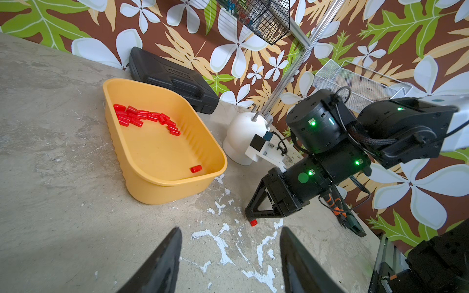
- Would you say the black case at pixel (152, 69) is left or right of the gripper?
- The answer is left.
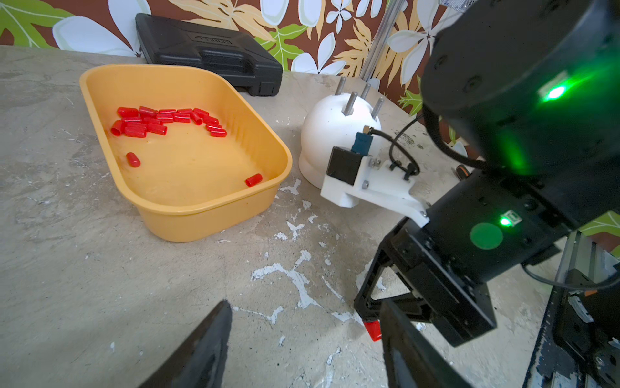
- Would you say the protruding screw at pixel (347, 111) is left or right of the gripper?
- The answer is right.
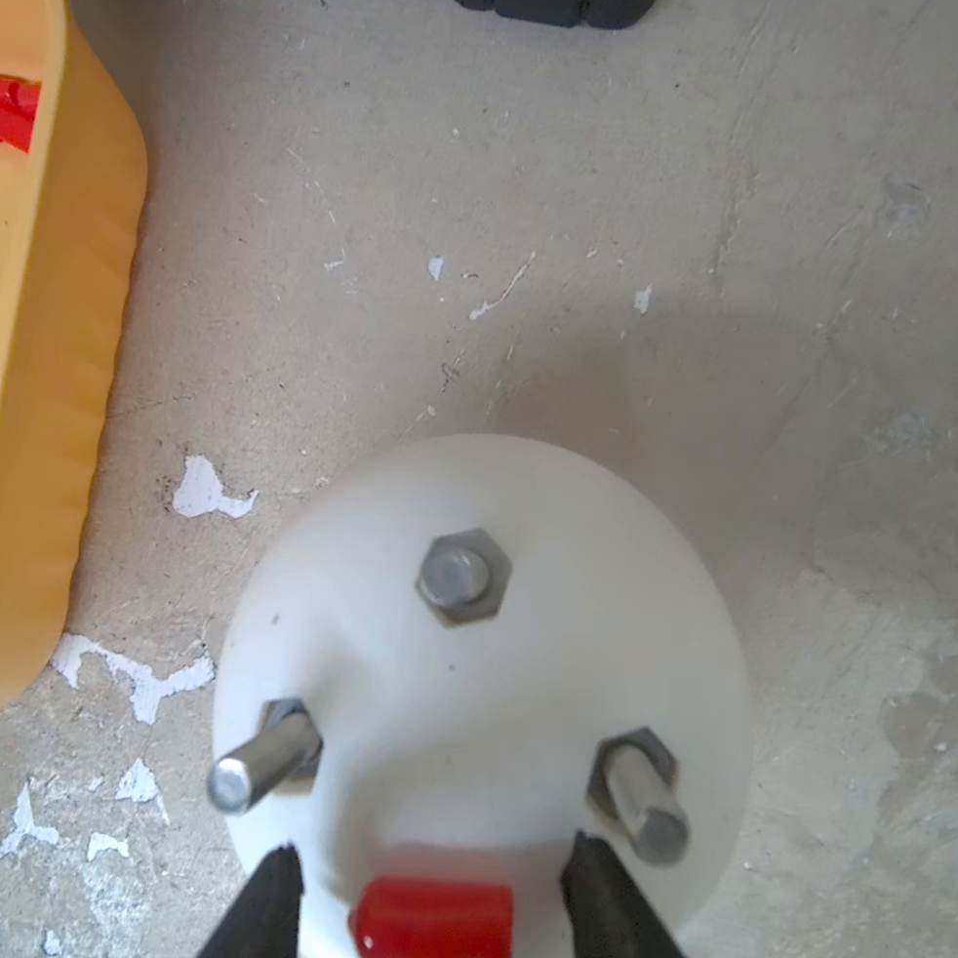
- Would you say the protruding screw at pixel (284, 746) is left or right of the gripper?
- The answer is left.
